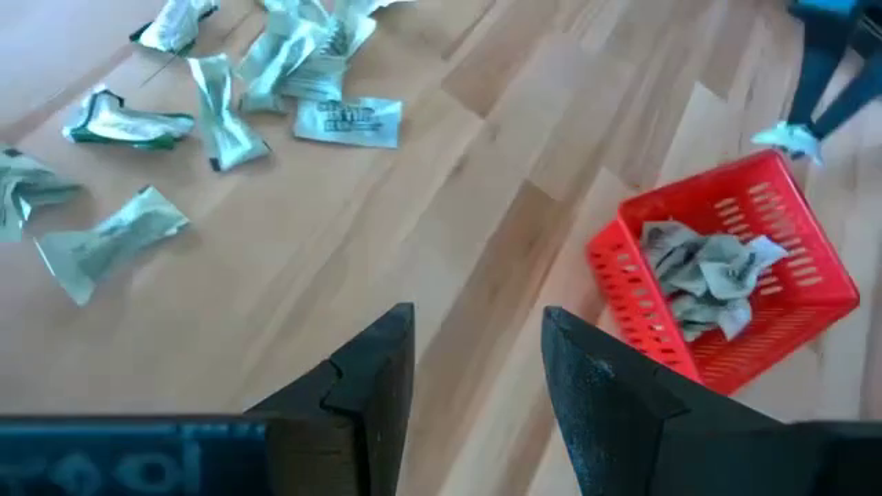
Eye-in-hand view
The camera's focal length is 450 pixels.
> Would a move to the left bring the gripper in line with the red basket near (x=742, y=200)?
No
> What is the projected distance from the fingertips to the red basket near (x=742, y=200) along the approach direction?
The red basket near (x=742, y=200) is 22.1 cm ahead.
